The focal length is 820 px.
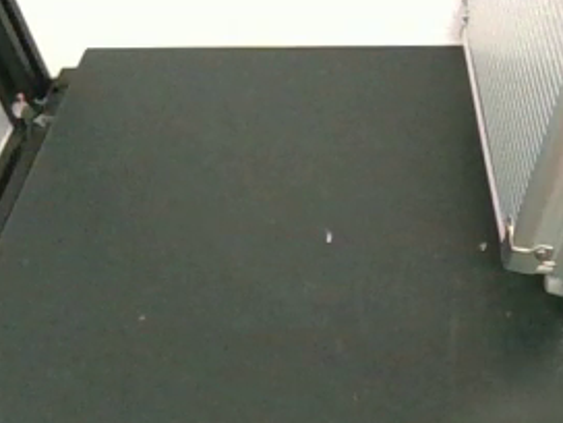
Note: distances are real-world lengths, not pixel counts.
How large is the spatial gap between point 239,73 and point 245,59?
16 millimetres

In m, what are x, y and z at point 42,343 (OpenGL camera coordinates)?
(-0.120, -0.068, -0.434)

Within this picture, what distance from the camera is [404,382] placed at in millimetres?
380

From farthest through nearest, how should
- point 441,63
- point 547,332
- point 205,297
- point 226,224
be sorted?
1. point 441,63
2. point 226,224
3. point 205,297
4. point 547,332

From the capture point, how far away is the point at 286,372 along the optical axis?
15.61 inches

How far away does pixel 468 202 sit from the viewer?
1.509 ft

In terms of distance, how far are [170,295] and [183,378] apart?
0.055m

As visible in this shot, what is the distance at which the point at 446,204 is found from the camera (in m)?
0.461

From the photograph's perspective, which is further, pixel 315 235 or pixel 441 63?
pixel 441 63

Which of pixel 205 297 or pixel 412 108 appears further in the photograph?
pixel 412 108

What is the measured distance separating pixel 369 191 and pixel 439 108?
0.282ft

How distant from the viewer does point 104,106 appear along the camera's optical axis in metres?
0.572

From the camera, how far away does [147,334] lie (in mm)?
426

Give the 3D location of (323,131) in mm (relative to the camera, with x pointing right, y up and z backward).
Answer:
(28, 49, -523)

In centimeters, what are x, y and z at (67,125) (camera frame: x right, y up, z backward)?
(-13.4, 5.3, -56.3)

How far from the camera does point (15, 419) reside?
40.1cm

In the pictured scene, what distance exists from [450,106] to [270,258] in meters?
0.163

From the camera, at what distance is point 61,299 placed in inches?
17.84

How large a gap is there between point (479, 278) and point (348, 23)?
0.756ft

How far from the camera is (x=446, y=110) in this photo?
521 mm

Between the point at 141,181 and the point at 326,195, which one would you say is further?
the point at 141,181

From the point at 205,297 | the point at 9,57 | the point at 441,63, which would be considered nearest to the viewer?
the point at 205,297

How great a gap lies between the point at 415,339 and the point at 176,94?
10.19 inches
